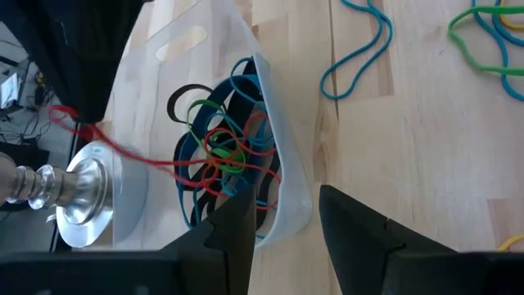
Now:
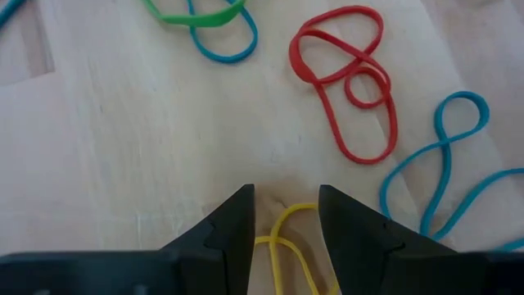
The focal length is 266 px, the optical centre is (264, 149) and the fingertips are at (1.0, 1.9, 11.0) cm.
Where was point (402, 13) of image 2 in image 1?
out of view
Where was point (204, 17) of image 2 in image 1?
[517, 70]
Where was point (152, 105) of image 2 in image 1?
[459, 123]
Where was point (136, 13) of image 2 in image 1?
[456, 62]
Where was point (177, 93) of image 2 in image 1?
[480, 118]
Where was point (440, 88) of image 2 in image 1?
out of view
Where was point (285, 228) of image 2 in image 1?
out of view
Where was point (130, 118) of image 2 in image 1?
[441, 129]
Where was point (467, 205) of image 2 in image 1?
out of view
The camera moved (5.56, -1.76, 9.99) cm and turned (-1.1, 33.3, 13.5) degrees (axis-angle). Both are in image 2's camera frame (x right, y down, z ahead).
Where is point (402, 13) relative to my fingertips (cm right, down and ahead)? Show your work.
Match in image 1: out of view, so can't triangulate
Depth by eye ≈ 12.9 cm
Right of the camera = (x − centre x) × depth / focal length = (402 − 264) × 12.9 / 266 = 6.7 cm
Down from the camera = (y − centre y) × depth / focal length = (13 − 149) × 12.9 / 266 = -6.6 cm
From the fingertips = (right, down, depth) − fingertips = (6.7, -6.6, 12.9) − (1.0, 1.9, 11.0) = (5.7, -8.5, 1.9) cm
Between the fingers? no
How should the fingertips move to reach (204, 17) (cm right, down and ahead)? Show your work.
Match in image 1: (517, 70)
Lens distortion: small
Without the rotation = (517, 70) rotated by (1.1, -33.3, -13.5) degrees = (296, 58)
Disparity in x = 296 − 204 = 92 px
Pixels from centre = 296 − 264 = 32 px
Depth = (focal length × move right − pixels from centre × move ahead) / disparity = (266 × 5.56 − 32 × 9.99) / 92 = (1478.96 − 319.68) / 92 = 1159.28 / 92 = 12.6 cm
Right of the camera = (x − centre x) × depth / focal length = (204 − 264) × 12.6 / 266 = -2.8 cm
Down from the camera = (y − centre y) × depth / focal length = (17 − 149) × 12.6 / 266 = -6.3 cm
From the fingertips = (right, down, depth) − fingertips = (-2.8, -6.3, 12.6) − (1.0, 1.9, 11.0) = (-3.8, -8.2, 1.6) cm
Between the fingers? no
